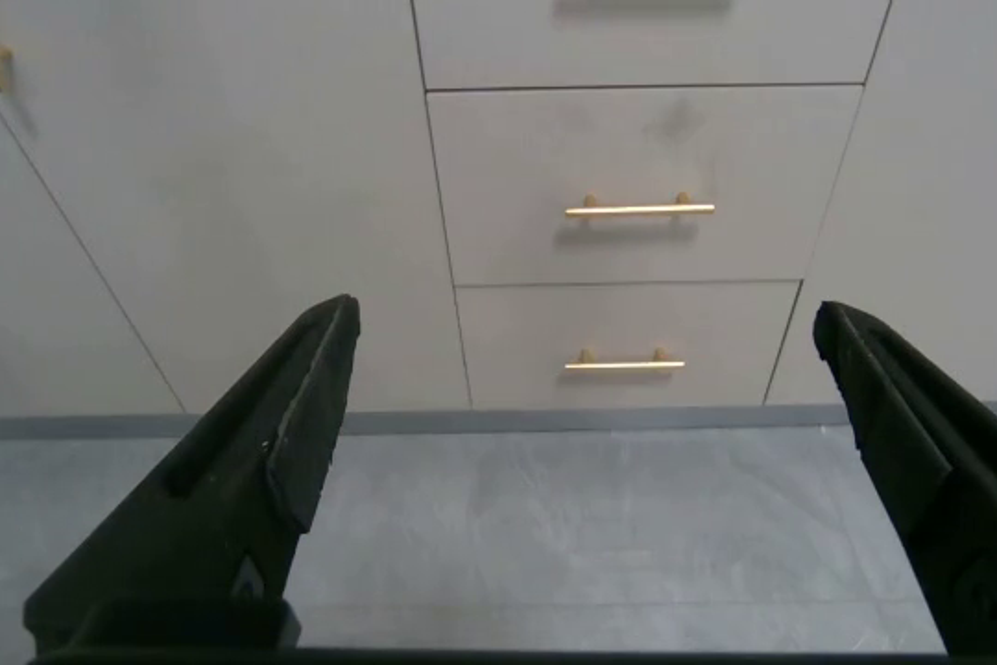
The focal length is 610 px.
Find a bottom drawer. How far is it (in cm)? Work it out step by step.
Location: (717, 324)
Edge pixels: (466, 348), (780, 343)
Apparent span = √((780 − 466)² + (348 − 343)²) = 314 px
Actual span ≈ 36.8 cm
Depth = focal length × actual span ÷ apparent span = 610 × 36.8 ÷ 314 = 71.5 cm
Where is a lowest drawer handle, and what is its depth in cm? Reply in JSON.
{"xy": [680, 209], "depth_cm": 56.8}
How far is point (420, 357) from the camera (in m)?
0.72
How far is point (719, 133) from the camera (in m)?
0.52
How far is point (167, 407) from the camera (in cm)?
80.4
